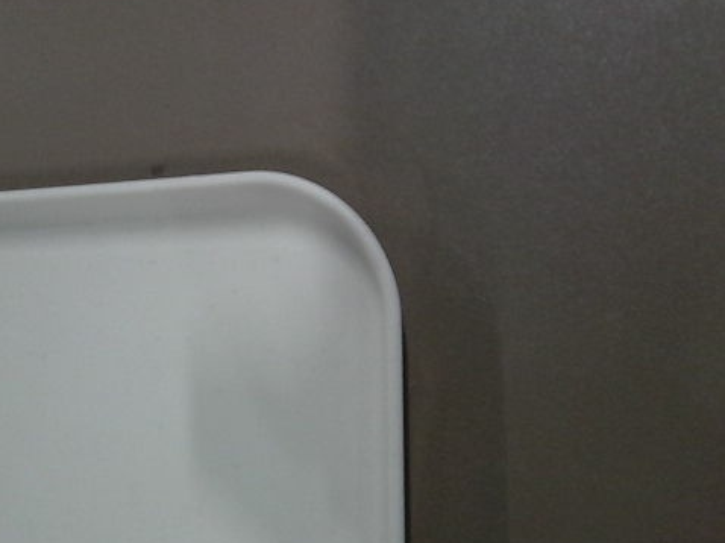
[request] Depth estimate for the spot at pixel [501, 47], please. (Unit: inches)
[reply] ~6.4 in
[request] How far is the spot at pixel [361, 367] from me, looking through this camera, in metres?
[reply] ~0.164 m
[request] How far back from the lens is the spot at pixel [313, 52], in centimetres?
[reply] ~17.5 cm
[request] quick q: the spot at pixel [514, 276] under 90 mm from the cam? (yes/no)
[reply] No
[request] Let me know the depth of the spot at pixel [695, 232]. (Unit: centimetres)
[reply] ~14.9 cm
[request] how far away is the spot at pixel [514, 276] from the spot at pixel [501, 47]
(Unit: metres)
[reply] ~0.052 m
